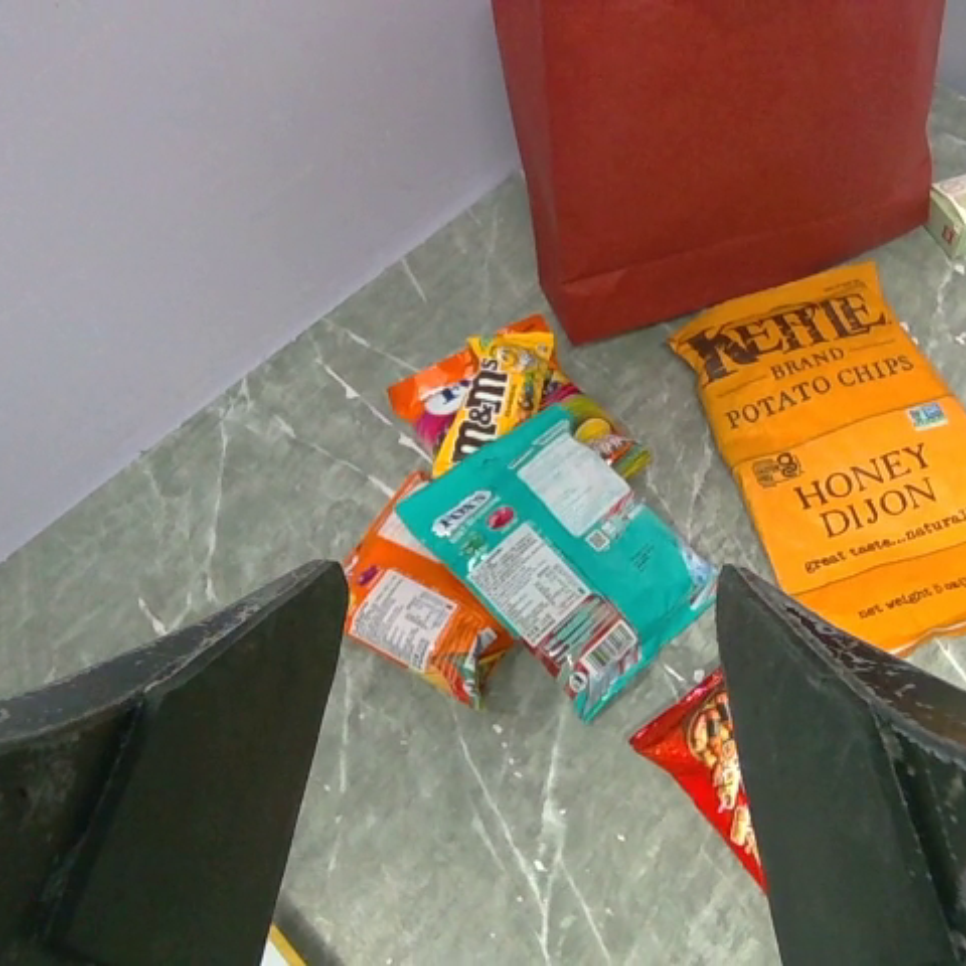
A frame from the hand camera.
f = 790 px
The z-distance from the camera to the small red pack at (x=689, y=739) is 44 cm.
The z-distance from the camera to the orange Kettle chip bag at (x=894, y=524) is 51 cm.
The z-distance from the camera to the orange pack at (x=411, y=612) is 49 cm.
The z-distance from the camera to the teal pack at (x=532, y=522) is 49 cm.
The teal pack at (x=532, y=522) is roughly 12 cm across.
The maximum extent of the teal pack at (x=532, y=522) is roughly 17 cm.
